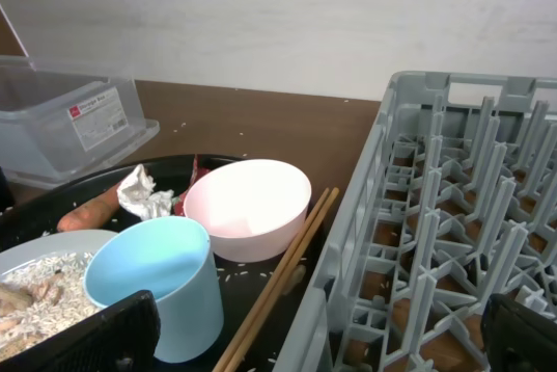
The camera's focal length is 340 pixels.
To be level with the plate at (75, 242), the gripper must still advance 20.0 centimetres.
The left-right offset of the round black tray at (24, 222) with respect to the end effector is 32.5 centimetres to the left.
Lining my fingers up with the plate takes a sideways move of 23.7 centimetres to the left.
To be in line with the cup at (156, 259), the fingertips should slide 11.7 centimetres to the left.
